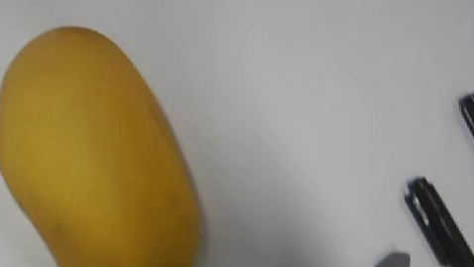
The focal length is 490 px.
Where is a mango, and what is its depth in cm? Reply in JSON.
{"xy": [91, 163], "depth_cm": 17.4}
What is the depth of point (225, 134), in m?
0.234
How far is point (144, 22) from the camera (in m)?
0.233
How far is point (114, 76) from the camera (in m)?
0.185
